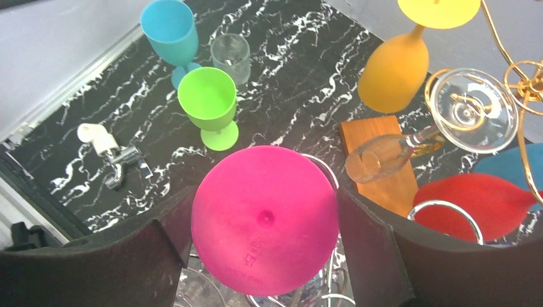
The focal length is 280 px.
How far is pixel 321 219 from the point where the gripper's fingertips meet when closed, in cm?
3.1

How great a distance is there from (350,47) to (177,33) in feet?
1.25

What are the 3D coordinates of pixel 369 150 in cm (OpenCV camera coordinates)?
(12.3, -0.7, 35.1)

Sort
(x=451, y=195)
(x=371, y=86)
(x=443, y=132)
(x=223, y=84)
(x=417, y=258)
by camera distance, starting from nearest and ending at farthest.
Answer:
(x=417, y=258) → (x=443, y=132) → (x=451, y=195) → (x=371, y=86) → (x=223, y=84)

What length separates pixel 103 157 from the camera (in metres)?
0.53

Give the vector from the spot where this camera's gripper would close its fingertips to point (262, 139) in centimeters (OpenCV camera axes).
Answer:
(-1.7, -5.4, 41.0)

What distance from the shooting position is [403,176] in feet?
1.76

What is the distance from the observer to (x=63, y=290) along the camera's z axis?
2.14 inches

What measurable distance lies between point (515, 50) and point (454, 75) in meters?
0.43

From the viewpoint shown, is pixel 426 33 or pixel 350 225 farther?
pixel 426 33

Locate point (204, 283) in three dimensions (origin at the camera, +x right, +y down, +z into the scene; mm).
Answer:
(-117, 219, 478)

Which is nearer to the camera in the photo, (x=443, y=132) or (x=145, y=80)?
(x=443, y=132)

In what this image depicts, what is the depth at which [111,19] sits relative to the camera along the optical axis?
60.4 cm

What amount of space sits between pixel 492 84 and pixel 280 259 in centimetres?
21.7

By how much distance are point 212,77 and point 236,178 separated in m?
0.31

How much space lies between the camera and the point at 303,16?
2.136 ft

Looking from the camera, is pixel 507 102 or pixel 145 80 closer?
pixel 507 102

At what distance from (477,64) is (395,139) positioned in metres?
0.41

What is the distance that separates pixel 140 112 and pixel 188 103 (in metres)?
0.20

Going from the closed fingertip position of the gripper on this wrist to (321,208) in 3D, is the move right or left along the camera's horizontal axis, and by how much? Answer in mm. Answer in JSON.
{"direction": "right", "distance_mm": 28}

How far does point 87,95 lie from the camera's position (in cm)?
55.9

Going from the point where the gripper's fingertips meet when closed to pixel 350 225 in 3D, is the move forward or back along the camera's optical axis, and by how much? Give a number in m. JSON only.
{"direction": "back", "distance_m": 0.028}

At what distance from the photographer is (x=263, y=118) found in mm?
571

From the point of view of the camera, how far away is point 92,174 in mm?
516

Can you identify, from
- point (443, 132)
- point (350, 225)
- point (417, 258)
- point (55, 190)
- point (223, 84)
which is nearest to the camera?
point (417, 258)

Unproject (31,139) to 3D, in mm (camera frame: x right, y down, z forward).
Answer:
(-462, -32, 526)

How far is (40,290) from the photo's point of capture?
50 mm
